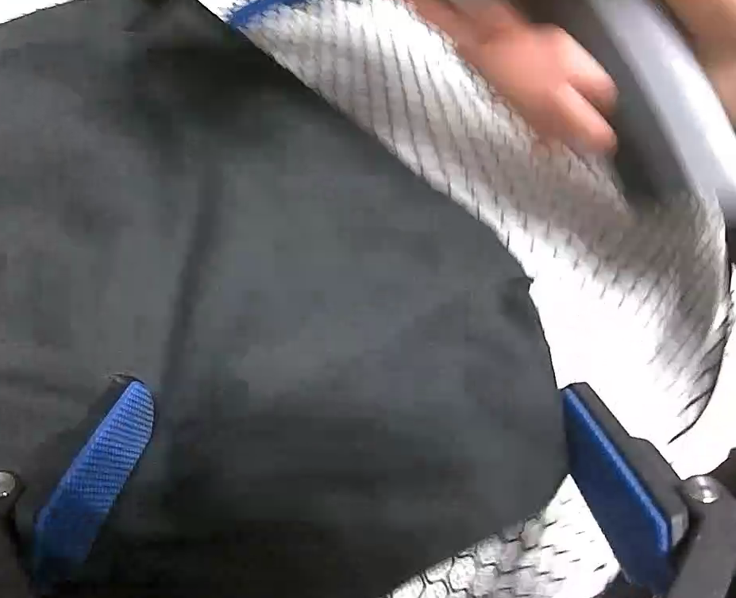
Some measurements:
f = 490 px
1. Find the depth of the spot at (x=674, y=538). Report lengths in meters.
Somewhere near 0.07 meters.
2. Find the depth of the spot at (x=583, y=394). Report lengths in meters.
Somewhere near 0.11 meters.
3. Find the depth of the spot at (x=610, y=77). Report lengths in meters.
Somewhere near 0.10 meters.
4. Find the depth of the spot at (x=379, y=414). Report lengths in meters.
Somewhere near 0.12 meters.
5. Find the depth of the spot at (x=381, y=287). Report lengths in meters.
Somewhere near 0.14 meters.
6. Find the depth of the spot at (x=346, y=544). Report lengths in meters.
Somewhere near 0.10 meters.
